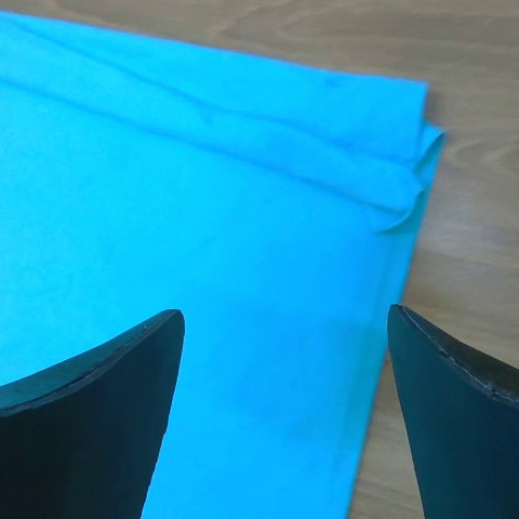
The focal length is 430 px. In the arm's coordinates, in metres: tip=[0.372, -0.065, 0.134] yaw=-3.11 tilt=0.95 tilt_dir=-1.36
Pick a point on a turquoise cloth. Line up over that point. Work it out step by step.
Turquoise cloth: at (140, 175)
Where the gripper would land: (336, 303)
Gap right in the picture: about -0.128 m
Gap up in the picture: about 0.086 m
Picture right, in the arm's axes = (cos(yaw), sin(yaw)) = (cos(-3.11), sin(-3.11)) = (-1.000, -0.032)
Picture up, in the arm's axes = (-sin(yaw), cos(yaw)) = (0.032, -1.000)
Move = gap right * picture right + gap up * picture up = -0.128 * (-1.000, -0.032) + 0.086 * (0.032, -1.000) = (0.131, -0.082) m
New position = tip + move = (0.372, -0.065) + (0.131, -0.082) = (0.503, -0.147) m
Length of the move = sqrt(0.131^2 + (-0.082)^2) = 0.155 m
Lined up before moving (within 0.02 m)? 0.155 >= 0.02, so no
